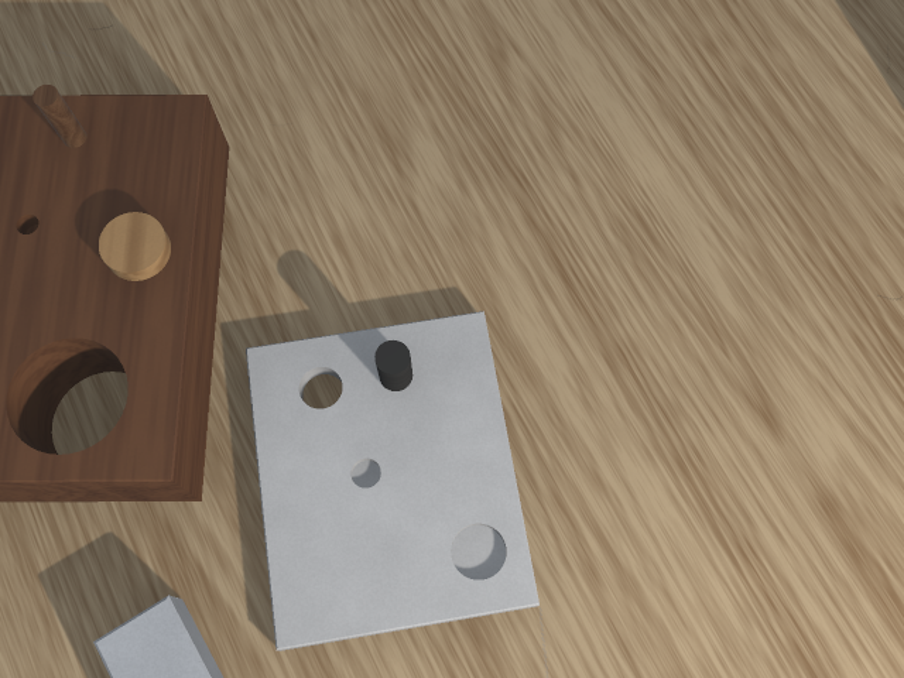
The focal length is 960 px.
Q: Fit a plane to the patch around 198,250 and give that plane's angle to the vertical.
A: approx. 2 deg
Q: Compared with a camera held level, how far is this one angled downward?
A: approx. 71 deg
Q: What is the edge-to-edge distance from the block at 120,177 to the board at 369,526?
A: approx. 0.012 m
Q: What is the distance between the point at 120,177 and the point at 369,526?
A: approx. 0.134 m
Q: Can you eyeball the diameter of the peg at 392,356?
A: approx. 0.011 m
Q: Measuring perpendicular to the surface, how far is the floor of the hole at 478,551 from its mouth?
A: approx. 0.003 m
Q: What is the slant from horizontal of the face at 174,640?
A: approx. 0 deg
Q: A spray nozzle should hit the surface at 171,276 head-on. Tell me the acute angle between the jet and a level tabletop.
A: approx. 90 deg
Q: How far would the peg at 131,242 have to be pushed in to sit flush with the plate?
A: approx. 0.006 m
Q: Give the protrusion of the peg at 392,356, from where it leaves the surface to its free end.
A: approx. 0.019 m
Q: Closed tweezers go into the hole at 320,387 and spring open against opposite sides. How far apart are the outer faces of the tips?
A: approx. 0.014 m
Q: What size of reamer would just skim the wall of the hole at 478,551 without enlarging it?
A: approx. 0.017 m
